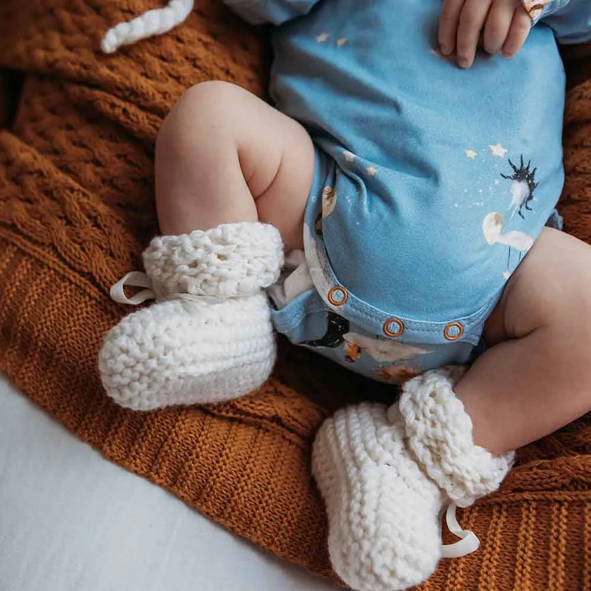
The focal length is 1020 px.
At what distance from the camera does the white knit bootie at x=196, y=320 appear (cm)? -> About 50.3 centimeters
